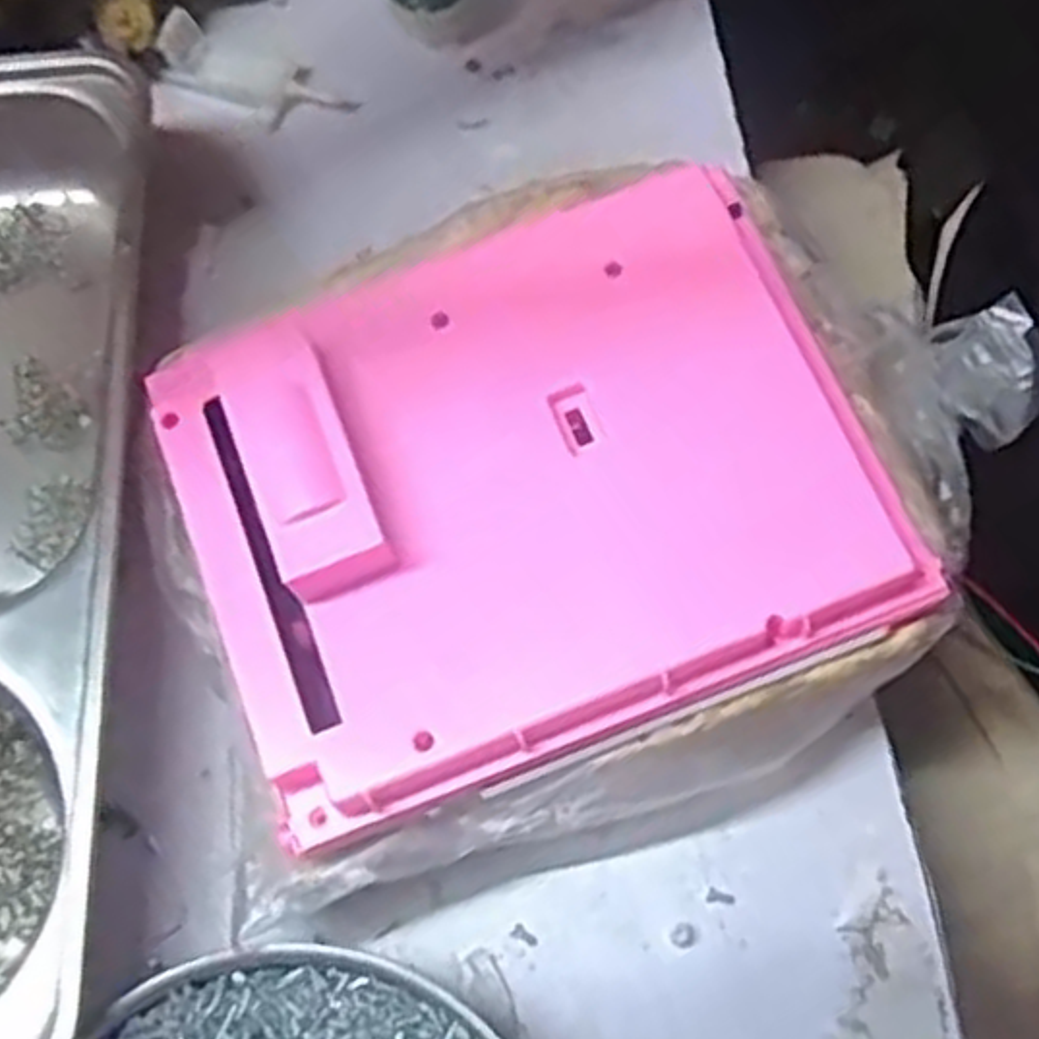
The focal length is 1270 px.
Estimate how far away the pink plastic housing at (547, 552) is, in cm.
29.9
